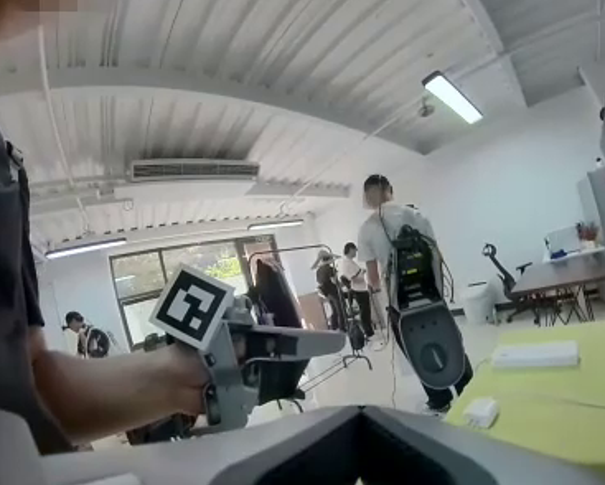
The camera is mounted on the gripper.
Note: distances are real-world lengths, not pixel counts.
Measured point to point, the spot at pixel column 164, row 178 and the spot at pixel column 165, row 254 are 2.88 m apart.
The camera sees the spot at pixel column 164, row 178 at a depth of 2.50 m.
The spot at pixel column 368, row 60 sits 2.05 m from the camera.
Between the spot at pixel column 534, row 287 and the spot at pixel column 398, row 187, the nearer to the camera turns out to be the spot at pixel column 534, row 287.
Comparing the spot at pixel column 165, row 254 and the spot at pixel column 368, row 137, the more distant object is the spot at pixel column 165, row 254.
